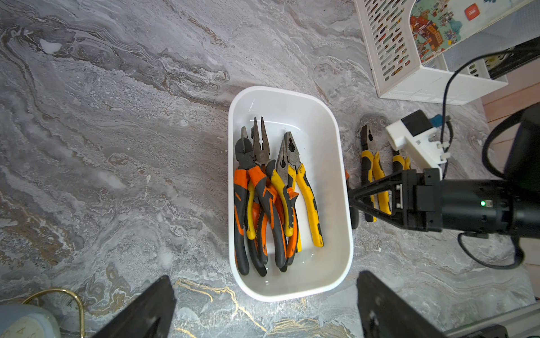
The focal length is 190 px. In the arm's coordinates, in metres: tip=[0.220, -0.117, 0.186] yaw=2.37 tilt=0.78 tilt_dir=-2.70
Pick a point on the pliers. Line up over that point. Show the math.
Pliers: pixel (295, 169)
Spot straight below the gripper: (230, 251)
Error right in the picture ≈ 0.102 m
Error up in the picture ≈ 0.102 m
Picture right, in the arm's axes = (cos(yaw), sin(yaw)) = (cos(2.37), sin(2.37)) = (-0.717, 0.697)
Picture up, in the arm's axes = (-sin(yaw), cos(yaw)) = (-0.697, -0.717)
Move = error right × picture right + error up × picture up = 0.102 × (-0.717, 0.697) + 0.102 × (-0.697, -0.717) = (-0.144, -0.002) m
New position = tip + move = (0.220, -0.117) + (-0.144, -0.002) = (0.076, -0.119) m
Distance to move = √((-0.144)² + (-0.002)²) = 0.144 m
Already lined up (within 0.02 m)? 0.144 ≥ 0.02, so no
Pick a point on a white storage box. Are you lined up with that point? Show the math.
White storage box: pixel (293, 111)
Spot straight below the gripper: (230, 251)
Error right in the picture ≈ 0.094 m
Error up in the picture ≈ 0.185 m
Picture right, in the arm's axes = (cos(yaw), sin(yaw)) = (cos(2.37), sin(2.37)) = (-0.717, 0.697)
Picture up, in the arm's axes = (-sin(yaw), cos(yaw)) = (-0.697, -0.717)
Move = error right × picture right + error up × picture up = 0.094 × (-0.717, 0.697) + 0.185 × (-0.697, -0.717) = (-0.196, -0.067) m
New position = tip + move = (0.220, -0.117) + (-0.196, -0.067) = (0.024, -0.184) m
Distance to move = √((-0.196)² + (-0.067)²) = 0.207 m
Lined up (within 0.02 m)? 0.207 ≥ 0.02, so no
